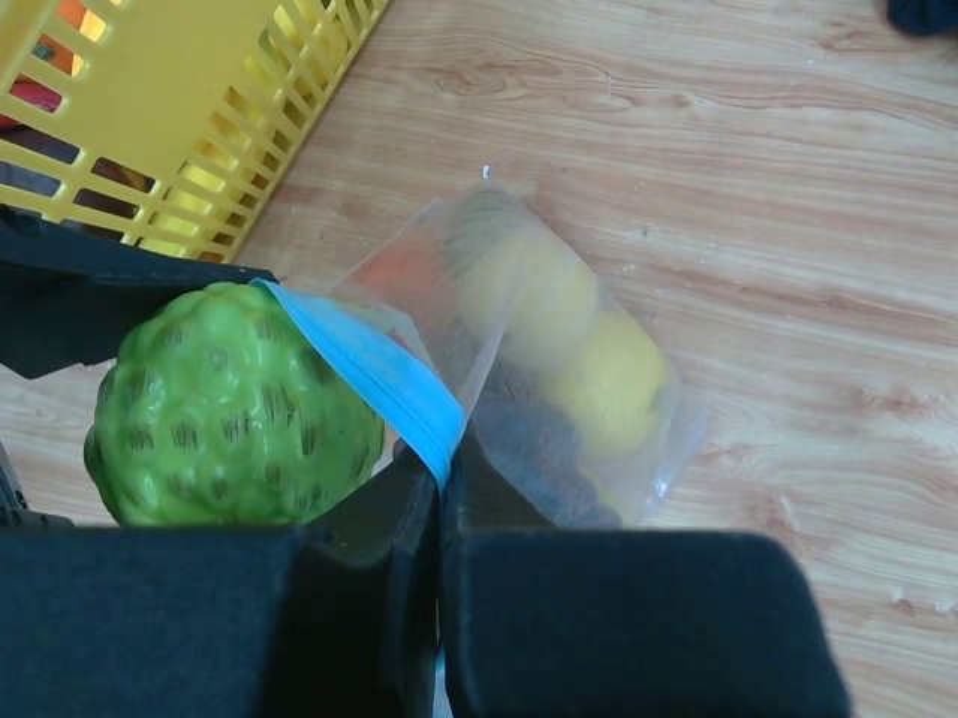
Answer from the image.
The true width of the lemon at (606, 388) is 2.6 inches.
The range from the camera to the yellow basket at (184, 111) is 10.7 inches.
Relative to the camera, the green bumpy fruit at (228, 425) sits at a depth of 5.3 inches.
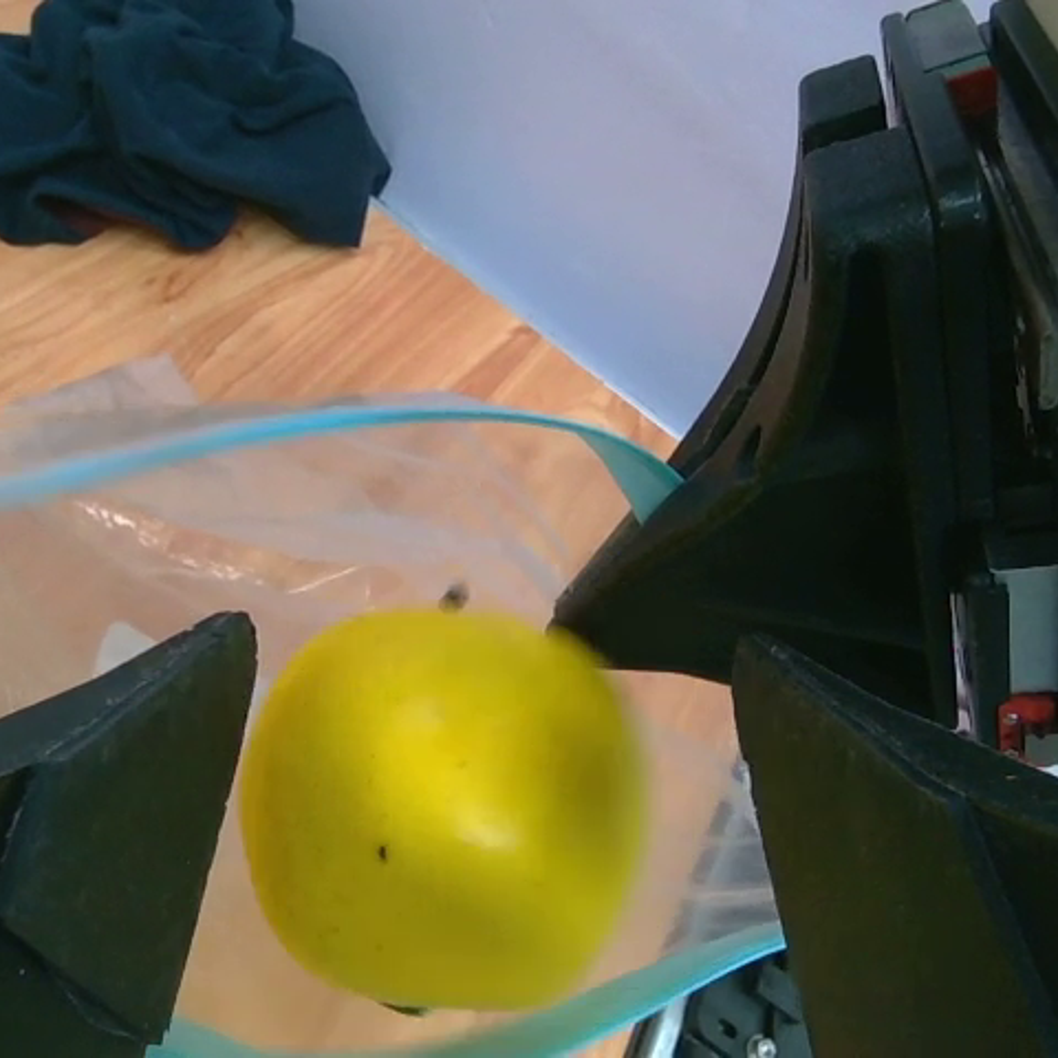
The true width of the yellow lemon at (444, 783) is 3.0 inches.
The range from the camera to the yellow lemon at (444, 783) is 5.9 inches.
